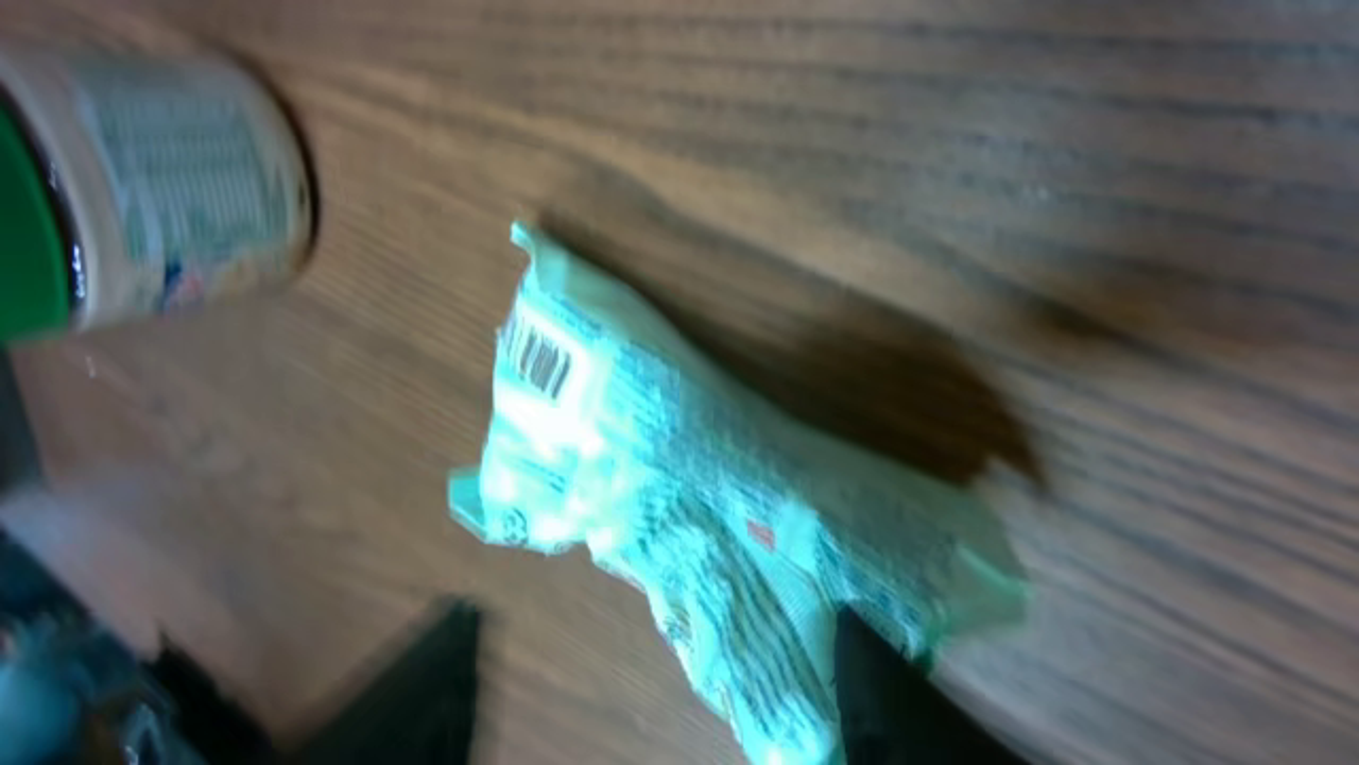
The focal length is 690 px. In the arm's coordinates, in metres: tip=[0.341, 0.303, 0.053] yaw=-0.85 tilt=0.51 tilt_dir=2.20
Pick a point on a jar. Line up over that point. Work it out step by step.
Jar: pixel (158, 205)
Where the gripper would land: (732, 558)
Offset right in the picture ≈ -0.152 m
Offset up in the picture ≈ 0.046 m
Picture right, in the arm's axes = (cos(yaw), sin(yaw)) = (cos(-0.85), sin(-0.85)) = (0.660, -0.751)
Picture up, in the arm's axes = (-sin(yaw), cos(yaw)) = (0.751, 0.660)
Move = offset right × picture right + offset up × picture up = -0.152 × (0.660, -0.751) + 0.046 × (0.751, 0.660) = (-0.066, 0.145) m
New position = tip + move = (0.341, 0.303) + (-0.066, 0.145) = (0.275, 0.448) m
Distance to move = √((-0.066)² + 0.145²) = 0.159 m
Lined up already (within 0.02 m)? 0.159 ≥ 0.02, so no
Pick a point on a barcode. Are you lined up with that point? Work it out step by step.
Barcode: pixel (540, 358)
Where the gripper would land: (732, 558)
Offset right in the picture ≈ -0.047 m
Offset up in the picture ≈ 0.022 m
Picture right, in the arm's axes = (cos(yaw), sin(yaw)) = (cos(-0.85), sin(-0.85)) = (0.660, -0.751)
Picture up, in the arm's axes = (-sin(yaw), cos(yaw)) = (0.751, 0.660)
Move = offset right × picture right + offset up × picture up = -0.047 × (0.660, -0.751) + 0.022 × (0.751, 0.660) = (-0.014, 0.050) m
New position = tip + move = (0.341, 0.303) + (-0.014, 0.050) = (0.327, 0.353) m
Distance to move = √((-0.014)² + 0.050²) = 0.052 m
Lined up (within 0.02 m)? 0.052 ≥ 0.02, so no
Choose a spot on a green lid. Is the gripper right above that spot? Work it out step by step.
Green lid: pixel (35, 290)
Where the gripper would land: (732, 558)
Offset right in the picture ≈ -0.159 m
Offset up in the picture ≈ 0.030 m
Picture right, in the arm's axes = (cos(yaw), sin(yaw)) = (cos(-0.85), sin(-0.85)) = (0.660, -0.751)
Picture up, in the arm's axes = (-sin(yaw), cos(yaw)) = (0.751, 0.660)
Move = offset right × picture right + offset up × picture up = -0.159 × (0.660, -0.751) + 0.030 × (0.751, 0.660) = (-0.082, 0.139) m
New position = tip + move = (0.341, 0.303) + (-0.082, 0.139) = (0.259, 0.442) m
Distance to move = √((-0.082)² + 0.139²) = 0.161 m
Lined up (within 0.02 m)? 0.161 ≥ 0.02, so no
